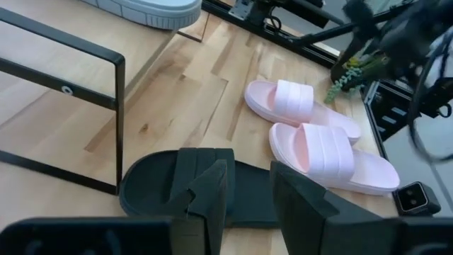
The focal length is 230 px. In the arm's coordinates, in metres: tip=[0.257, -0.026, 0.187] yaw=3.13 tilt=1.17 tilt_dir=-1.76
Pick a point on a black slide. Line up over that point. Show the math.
Black slide: at (185, 166)
Going straight down, the gripper lands: below the image
Error right in the image ≈ -0.009 m
Error up in the image ≈ 0.091 m
Image right, in the arm's axes = (cos(yaw), sin(yaw)) = (cos(3.13), sin(3.13)) = (-1.000, 0.012)
Image up, in the arm's axes = (-sin(yaw), cos(yaw)) = (-0.012, -1.000)
Move = error right · image right + error up · image up = -0.009 · (-1.000, 0.012) + 0.091 · (-0.012, -1.000) = (0.008, -0.091) m
New position = tip + move = (0.257, -0.026) + (0.008, -0.091) = (0.265, -0.117) m
Length of the move = √(0.008² + (-0.091)²) = 0.091 m
Lined up before moving (within 0.02 m)? 0.091 ≥ 0.02, so no
